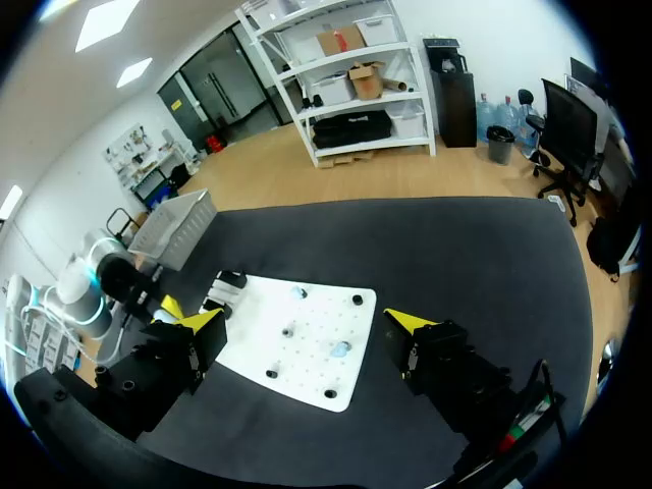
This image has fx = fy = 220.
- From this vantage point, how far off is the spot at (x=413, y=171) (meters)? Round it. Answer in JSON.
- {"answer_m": 1.5}
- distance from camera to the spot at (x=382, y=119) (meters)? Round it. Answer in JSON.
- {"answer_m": 1.6}
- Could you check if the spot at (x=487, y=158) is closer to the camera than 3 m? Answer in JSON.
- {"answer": true}
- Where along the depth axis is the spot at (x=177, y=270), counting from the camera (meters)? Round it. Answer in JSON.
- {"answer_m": 0.5}
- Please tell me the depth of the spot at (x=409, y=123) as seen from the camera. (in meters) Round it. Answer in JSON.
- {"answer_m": 1.5}
